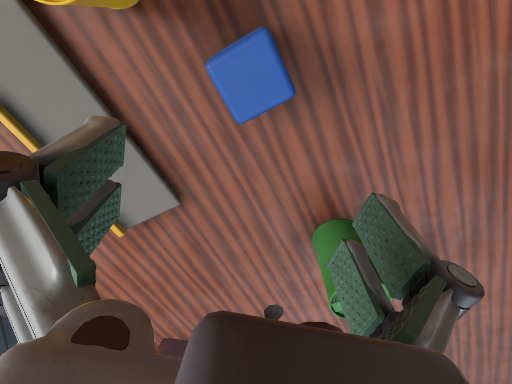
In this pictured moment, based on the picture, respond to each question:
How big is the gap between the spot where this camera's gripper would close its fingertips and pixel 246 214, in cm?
18.2

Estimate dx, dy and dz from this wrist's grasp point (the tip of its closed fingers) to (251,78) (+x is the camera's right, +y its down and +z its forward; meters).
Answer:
(0.003, -0.084, 0.057)

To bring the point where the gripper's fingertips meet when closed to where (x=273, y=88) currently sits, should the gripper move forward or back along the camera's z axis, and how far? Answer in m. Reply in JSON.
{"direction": "forward", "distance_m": 0.060}

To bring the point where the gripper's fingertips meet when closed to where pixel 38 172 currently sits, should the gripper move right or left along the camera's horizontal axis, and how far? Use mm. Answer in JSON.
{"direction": "left", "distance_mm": 51}

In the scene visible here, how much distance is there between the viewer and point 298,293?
38.9cm

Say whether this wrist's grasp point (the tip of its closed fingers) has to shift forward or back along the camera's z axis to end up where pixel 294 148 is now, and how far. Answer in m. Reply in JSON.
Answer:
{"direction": "forward", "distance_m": 0.138}

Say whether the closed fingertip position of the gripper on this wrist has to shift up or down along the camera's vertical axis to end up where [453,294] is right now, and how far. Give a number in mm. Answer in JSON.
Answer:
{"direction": "down", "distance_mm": 26}

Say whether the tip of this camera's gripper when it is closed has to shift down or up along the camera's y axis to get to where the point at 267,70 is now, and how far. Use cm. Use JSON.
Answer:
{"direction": "up", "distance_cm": 8.9}

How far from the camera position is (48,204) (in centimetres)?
6.5

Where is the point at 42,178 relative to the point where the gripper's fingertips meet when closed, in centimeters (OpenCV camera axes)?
(-5.6, -1.0, -5.4)

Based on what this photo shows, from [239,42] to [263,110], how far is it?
0.047 meters

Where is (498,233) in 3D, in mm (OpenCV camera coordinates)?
(290, 50, 333)

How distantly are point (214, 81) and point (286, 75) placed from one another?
5.0 cm

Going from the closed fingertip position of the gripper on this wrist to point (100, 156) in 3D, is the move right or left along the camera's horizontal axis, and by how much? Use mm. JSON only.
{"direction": "left", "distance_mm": 48}

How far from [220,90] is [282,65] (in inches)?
1.81

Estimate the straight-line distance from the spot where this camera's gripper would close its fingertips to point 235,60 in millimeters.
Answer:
107

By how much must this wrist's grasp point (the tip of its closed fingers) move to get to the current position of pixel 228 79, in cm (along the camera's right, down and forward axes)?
(-1.2, -8.4, 5.7)

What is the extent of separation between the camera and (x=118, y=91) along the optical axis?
24.5 cm

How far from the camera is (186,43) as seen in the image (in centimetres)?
22.5

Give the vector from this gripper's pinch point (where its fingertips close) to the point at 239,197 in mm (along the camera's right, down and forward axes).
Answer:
(-11, 0, 168)
